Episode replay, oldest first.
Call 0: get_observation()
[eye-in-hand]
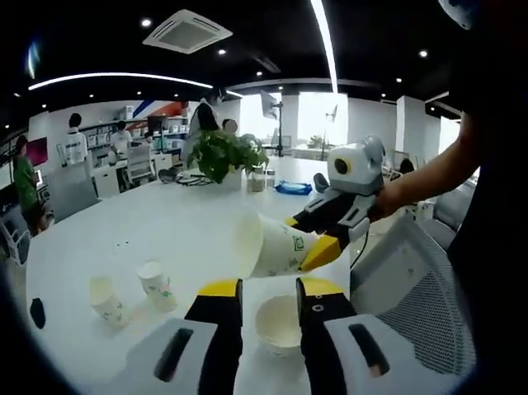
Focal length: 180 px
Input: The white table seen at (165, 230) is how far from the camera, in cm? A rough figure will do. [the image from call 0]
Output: The white table seen at (165, 230) sits 49 cm from the camera.
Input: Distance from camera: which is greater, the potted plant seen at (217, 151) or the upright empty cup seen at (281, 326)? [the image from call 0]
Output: Of the potted plant seen at (217, 151) and the upright empty cup seen at (281, 326), the more distant from the viewpoint is the potted plant.
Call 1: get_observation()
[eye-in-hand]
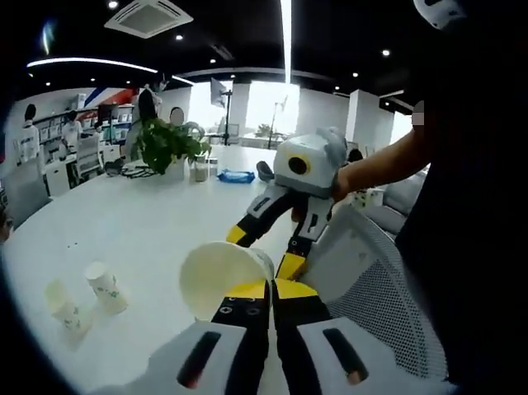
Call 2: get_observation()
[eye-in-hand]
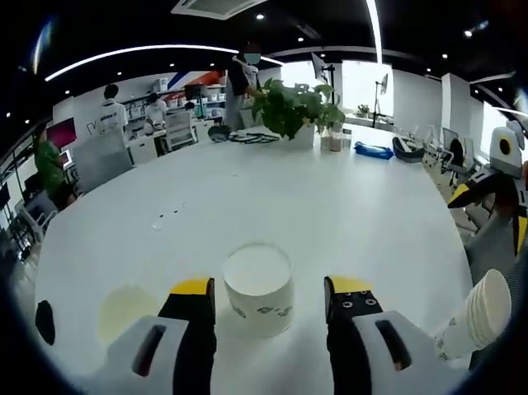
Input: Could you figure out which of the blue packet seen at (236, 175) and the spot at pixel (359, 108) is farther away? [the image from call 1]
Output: Comparing the spot at pixel (359, 108) and the blue packet seen at (236, 175), the more distant object is the spot at pixel (359, 108).
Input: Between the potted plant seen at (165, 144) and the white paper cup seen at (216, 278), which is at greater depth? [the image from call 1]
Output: Between the potted plant seen at (165, 144) and the white paper cup seen at (216, 278), the more distant from the lens is the potted plant.
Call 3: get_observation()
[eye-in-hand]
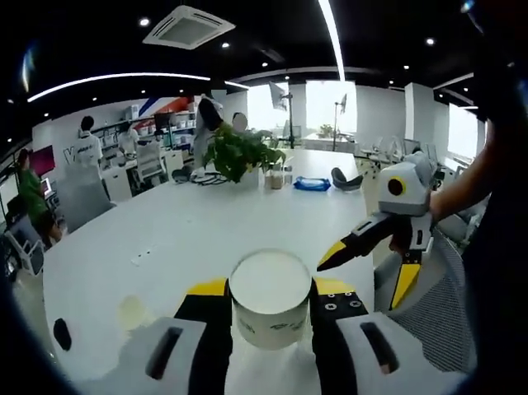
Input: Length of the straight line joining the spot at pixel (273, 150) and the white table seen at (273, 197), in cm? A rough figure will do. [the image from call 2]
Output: Taking depth into account, the spot at pixel (273, 150) and the white table seen at (273, 197) are 39 cm apart.
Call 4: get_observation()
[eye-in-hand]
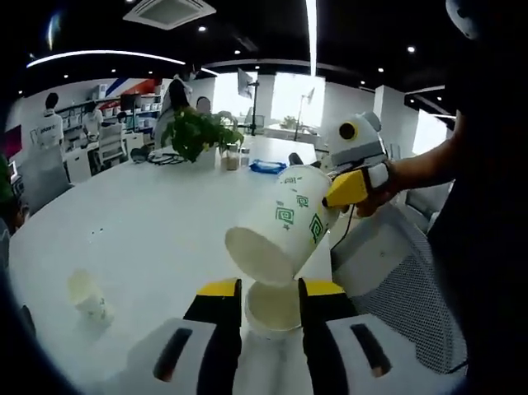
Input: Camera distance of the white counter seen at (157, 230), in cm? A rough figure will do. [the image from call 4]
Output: The estimated depth of the white counter seen at (157, 230) from the camera is 37 cm.
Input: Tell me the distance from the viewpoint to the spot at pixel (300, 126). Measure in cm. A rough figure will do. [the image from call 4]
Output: Relative to the camera, the spot at pixel (300, 126) sits at a depth of 328 cm.
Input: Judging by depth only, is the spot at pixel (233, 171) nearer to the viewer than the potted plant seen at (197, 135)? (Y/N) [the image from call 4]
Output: N
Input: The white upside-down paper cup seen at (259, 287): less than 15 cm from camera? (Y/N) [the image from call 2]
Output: Y
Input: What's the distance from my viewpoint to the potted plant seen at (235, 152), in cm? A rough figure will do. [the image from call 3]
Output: Looking through the camera, the potted plant seen at (235, 152) is about 72 cm away.
